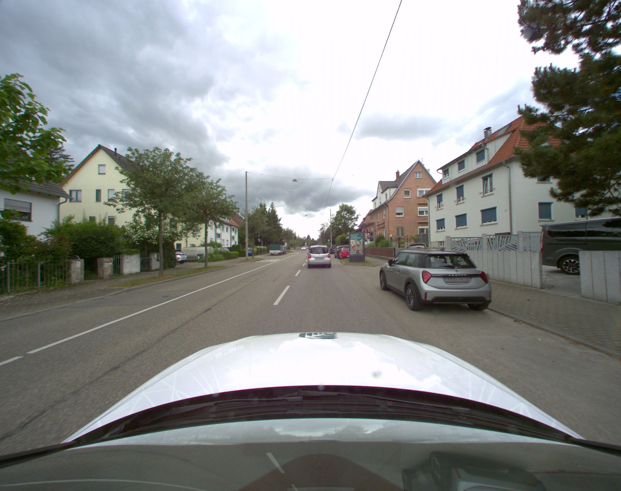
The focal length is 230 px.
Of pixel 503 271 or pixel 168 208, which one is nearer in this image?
pixel 503 271

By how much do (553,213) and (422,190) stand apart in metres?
19.9

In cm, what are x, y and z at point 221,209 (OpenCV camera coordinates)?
(-717, -263, 1787)

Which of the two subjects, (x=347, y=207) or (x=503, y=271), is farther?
(x=347, y=207)

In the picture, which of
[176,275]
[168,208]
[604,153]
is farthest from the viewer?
[176,275]

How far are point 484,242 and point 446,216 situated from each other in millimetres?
12949

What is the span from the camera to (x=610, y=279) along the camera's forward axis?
5.38m

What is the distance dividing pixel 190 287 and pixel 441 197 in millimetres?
27063

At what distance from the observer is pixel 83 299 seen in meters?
7.48

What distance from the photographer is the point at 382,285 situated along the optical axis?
313 inches

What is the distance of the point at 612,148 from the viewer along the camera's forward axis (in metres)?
4.58

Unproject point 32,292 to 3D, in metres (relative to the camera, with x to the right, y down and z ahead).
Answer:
(-10.27, 1.73, 8.44)

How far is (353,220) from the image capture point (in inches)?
2620

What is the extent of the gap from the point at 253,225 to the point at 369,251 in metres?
14.9

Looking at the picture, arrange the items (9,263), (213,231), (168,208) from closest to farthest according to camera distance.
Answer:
(9,263) → (168,208) → (213,231)

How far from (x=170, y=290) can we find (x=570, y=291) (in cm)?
1268

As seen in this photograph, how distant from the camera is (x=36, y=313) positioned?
5937 mm

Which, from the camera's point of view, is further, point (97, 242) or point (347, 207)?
point (347, 207)

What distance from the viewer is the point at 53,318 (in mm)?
5417

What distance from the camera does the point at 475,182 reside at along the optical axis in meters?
21.4

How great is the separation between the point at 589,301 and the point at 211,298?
965 centimetres

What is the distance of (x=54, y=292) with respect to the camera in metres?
8.50

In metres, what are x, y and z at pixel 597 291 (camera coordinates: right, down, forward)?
(6.83, 1.14, 5.62)
